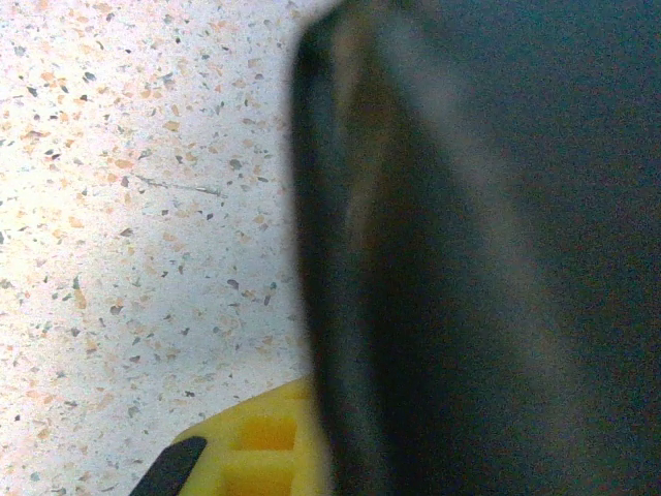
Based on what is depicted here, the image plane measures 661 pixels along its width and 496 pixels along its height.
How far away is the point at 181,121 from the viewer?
12.7 centimetres

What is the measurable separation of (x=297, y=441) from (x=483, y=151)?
121 mm

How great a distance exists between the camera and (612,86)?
153 mm

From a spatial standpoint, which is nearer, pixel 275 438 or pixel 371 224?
pixel 275 438

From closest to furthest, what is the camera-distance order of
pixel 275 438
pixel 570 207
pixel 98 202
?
pixel 275 438
pixel 98 202
pixel 570 207

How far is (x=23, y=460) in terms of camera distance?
0.12 metres

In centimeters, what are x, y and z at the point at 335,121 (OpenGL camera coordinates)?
(0.2, 4.5, -14.3)

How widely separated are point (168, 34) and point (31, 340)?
103mm

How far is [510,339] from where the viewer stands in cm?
13.7

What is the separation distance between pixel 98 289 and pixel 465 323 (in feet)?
0.39

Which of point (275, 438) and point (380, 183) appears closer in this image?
point (275, 438)

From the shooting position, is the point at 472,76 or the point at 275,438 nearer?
the point at 275,438

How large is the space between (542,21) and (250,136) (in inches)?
4.83

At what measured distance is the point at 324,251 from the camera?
0.14m

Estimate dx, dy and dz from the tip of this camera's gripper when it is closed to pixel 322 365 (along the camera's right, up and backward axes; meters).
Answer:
(-0.004, -0.004, -0.036)

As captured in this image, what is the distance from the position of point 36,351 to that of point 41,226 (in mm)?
37

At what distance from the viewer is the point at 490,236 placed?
0.14m

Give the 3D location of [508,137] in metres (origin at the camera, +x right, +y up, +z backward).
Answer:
(0.065, 0.040, -0.147)

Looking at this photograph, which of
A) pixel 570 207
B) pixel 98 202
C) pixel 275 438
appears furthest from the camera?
pixel 570 207

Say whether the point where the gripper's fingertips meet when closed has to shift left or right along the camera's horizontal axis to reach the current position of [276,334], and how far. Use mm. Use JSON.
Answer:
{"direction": "left", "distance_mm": 18}

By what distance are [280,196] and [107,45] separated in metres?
0.07

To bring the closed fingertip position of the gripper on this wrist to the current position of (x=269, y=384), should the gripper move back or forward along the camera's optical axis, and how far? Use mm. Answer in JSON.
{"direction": "forward", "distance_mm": 34}

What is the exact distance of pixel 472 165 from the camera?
0.473ft

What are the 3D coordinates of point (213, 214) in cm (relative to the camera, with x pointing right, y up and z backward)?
(-3.7, 1.0, -12.7)

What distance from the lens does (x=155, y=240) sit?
0.408ft

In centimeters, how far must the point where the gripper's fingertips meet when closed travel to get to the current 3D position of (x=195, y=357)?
5.3

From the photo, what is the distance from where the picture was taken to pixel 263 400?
7.5 centimetres
